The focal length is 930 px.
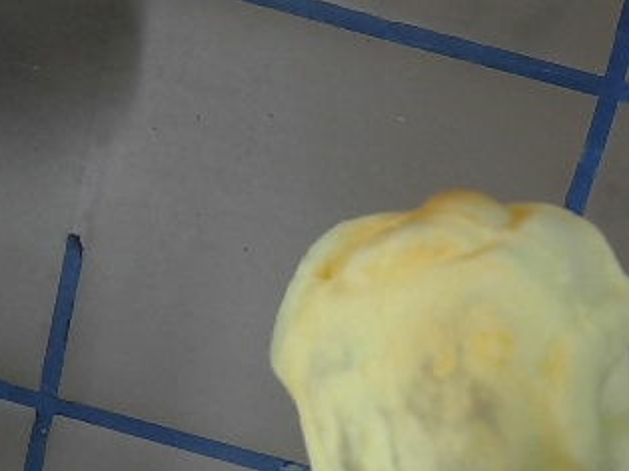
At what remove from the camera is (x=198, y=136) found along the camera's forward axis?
0.490 meters

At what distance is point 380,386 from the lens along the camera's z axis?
164 mm

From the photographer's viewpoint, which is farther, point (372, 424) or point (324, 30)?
point (324, 30)

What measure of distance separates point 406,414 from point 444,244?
32mm

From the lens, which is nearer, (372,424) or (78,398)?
(372,424)

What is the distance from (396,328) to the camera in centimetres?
16.6

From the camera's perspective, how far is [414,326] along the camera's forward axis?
6.50 inches

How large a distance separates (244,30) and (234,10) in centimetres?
1.1

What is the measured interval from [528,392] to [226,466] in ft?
1.253

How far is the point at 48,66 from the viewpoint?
1.639 ft

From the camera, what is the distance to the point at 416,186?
472 mm

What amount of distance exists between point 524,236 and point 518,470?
43mm

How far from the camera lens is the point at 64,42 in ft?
1.627

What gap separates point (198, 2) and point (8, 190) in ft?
0.465

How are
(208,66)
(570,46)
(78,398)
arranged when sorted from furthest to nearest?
(78,398) → (208,66) → (570,46)

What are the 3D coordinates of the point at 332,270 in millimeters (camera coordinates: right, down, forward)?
(3, 7, 178)

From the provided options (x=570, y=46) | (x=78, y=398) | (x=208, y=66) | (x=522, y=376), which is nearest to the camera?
(x=522, y=376)

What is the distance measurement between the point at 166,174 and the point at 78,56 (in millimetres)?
73

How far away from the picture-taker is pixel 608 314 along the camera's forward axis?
16.2cm

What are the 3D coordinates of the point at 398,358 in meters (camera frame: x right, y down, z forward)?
(0.015, 0.022, 0.164)

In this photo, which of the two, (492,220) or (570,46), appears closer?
(492,220)

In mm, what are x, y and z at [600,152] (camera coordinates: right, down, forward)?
(142, -42, 451)

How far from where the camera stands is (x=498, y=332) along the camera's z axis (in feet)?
0.520
